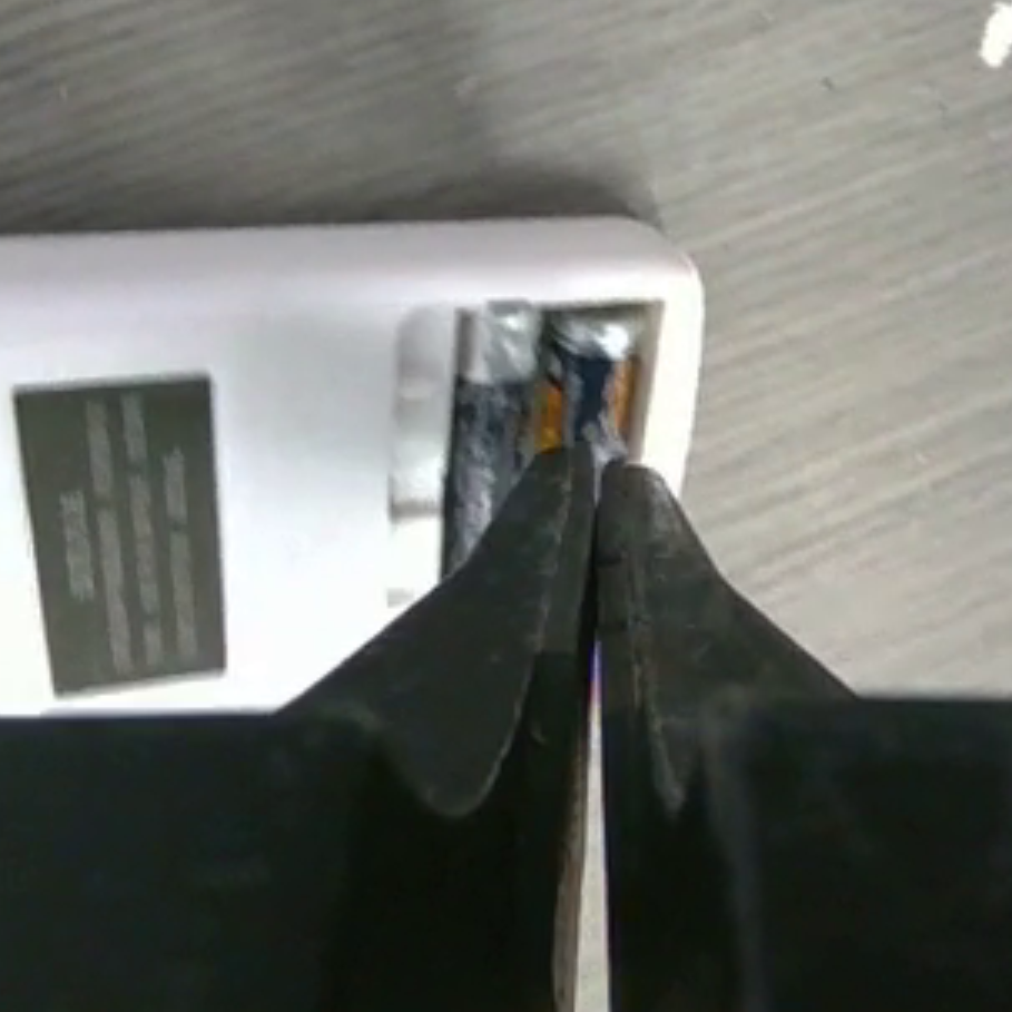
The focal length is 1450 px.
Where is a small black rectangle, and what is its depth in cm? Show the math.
Position in the image: (118, 439)
Edge pixels: (33, 543), (216, 523)
Apparent size = √((216 - 33)² + (543 - 523)²) = 184 px
Actual size ≈ 1.7 cm
Distance from the camera = focal length · actual size / apparent size = 1450 · 1.7 / 184 = 13.4 cm
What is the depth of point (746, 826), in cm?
3.4
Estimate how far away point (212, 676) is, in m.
0.148
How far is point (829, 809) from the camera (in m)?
0.033
